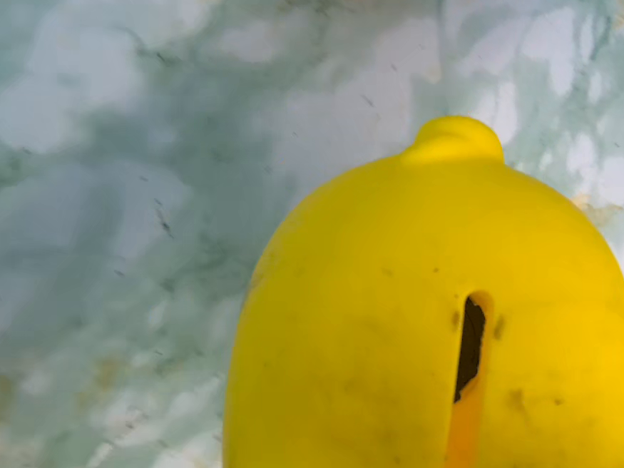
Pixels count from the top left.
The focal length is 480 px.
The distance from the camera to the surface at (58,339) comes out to 21.0 cm.
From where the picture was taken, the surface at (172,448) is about 21.2 cm away.
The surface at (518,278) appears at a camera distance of 8.2 cm.
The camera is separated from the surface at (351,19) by 22.7 cm.
